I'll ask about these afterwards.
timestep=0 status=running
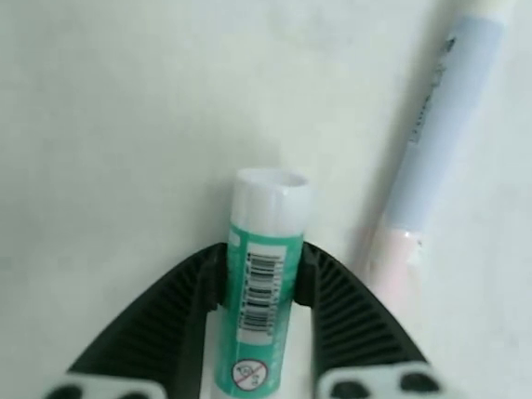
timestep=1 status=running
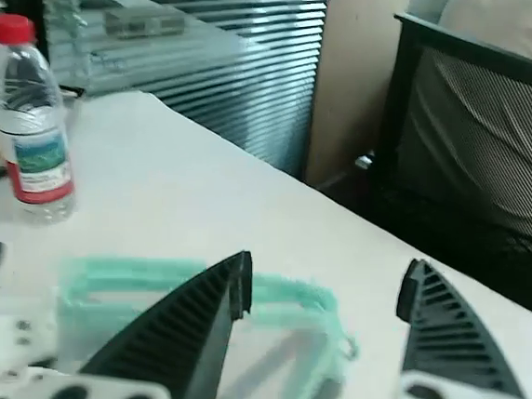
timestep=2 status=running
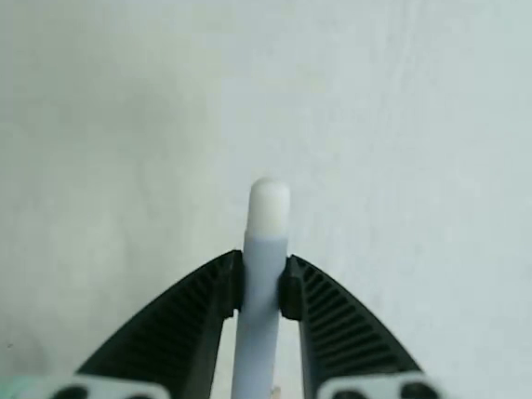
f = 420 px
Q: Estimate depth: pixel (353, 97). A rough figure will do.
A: 218 millimeters
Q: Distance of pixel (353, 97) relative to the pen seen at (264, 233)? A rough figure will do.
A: 120 millimeters
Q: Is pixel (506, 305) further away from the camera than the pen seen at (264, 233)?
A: Yep
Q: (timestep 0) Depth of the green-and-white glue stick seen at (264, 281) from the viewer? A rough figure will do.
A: 129 millimeters
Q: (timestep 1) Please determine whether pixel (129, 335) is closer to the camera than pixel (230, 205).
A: Yep
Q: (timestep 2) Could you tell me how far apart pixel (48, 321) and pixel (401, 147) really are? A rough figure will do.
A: 208 millimeters
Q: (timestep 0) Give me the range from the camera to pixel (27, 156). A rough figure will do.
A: 151 millimeters
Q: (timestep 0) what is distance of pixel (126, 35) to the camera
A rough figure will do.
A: 140 millimeters
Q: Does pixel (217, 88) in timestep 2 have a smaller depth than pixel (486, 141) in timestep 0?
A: Nope
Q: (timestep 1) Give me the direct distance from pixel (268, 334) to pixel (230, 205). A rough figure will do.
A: 198 millimeters
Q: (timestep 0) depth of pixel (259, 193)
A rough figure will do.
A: 124 millimeters
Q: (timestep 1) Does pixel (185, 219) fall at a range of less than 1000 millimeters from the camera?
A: Yep
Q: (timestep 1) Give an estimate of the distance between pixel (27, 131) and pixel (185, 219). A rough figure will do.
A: 194 millimeters
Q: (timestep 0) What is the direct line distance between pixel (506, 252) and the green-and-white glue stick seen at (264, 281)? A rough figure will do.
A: 104 millimeters
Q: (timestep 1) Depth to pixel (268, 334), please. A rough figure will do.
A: 397 millimeters
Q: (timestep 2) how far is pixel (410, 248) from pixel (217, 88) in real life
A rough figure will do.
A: 134 millimeters
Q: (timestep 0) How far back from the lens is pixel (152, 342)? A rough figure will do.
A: 92 millimeters
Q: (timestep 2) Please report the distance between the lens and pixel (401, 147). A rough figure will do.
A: 222 millimeters
